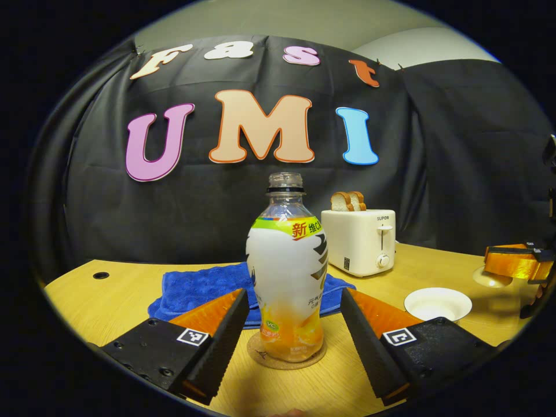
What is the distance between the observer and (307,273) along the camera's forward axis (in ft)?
0.37

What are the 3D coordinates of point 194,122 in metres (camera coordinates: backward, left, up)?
(-0.581, 0.324, 0.364)

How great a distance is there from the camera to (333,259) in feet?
1.62

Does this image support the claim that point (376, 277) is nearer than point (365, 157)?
Yes

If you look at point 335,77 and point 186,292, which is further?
point 335,77

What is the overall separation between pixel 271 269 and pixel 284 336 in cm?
8.1

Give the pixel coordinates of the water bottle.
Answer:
[287, 272]

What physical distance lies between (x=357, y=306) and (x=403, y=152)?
1006 millimetres

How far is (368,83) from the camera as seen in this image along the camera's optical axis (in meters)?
0.78

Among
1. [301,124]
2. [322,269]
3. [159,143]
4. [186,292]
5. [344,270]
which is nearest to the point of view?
[322,269]

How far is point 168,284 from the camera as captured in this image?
27.3cm

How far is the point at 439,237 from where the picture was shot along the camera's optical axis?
0.80 metres

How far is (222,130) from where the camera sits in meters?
0.59

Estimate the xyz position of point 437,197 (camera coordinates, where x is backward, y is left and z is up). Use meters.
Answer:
(-0.809, -0.949, 0.081)

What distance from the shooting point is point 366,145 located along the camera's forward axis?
0.76 m

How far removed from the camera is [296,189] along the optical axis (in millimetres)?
133

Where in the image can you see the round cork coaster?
(287,365)

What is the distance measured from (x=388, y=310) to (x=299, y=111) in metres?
0.80

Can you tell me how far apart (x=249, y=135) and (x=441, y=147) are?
3.599 feet
